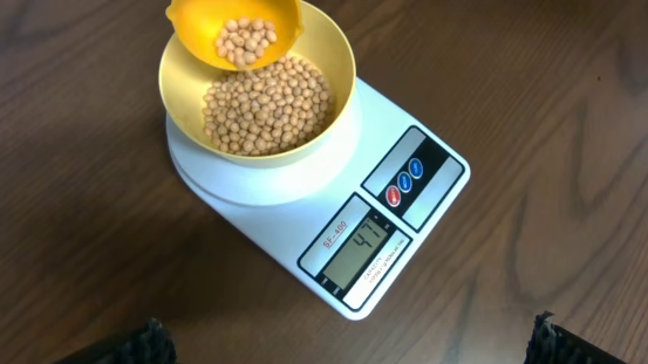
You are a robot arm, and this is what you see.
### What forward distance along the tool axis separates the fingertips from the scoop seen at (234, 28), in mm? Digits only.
212

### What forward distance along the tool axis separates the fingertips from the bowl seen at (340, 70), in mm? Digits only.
200

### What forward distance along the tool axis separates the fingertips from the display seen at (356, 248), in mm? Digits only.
161

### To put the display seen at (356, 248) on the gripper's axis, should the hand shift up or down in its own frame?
down

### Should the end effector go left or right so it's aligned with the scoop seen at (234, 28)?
left

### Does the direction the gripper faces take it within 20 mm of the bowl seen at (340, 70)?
No

